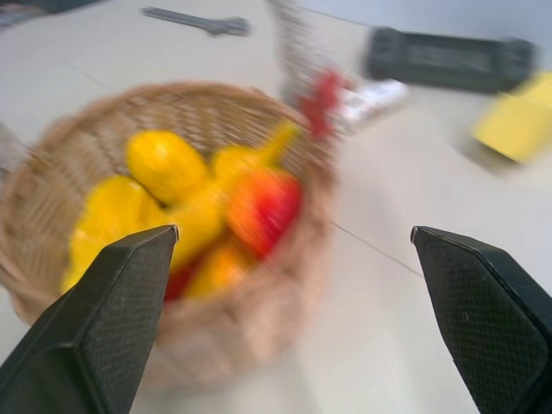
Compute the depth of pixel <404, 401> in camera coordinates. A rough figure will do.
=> 7 inches.
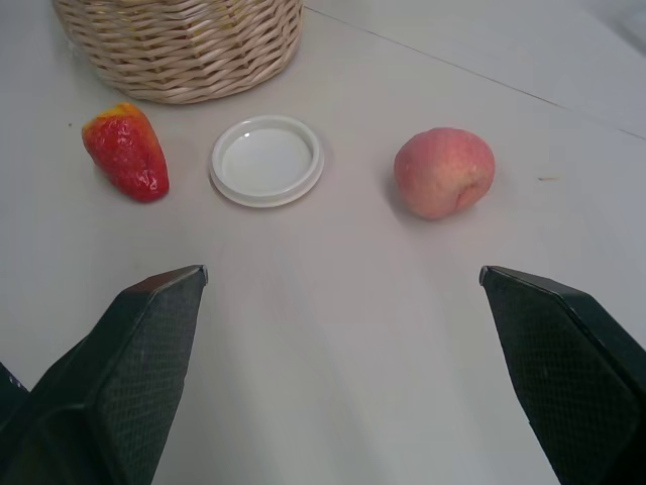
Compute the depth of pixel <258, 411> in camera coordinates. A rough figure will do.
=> 8 inches.
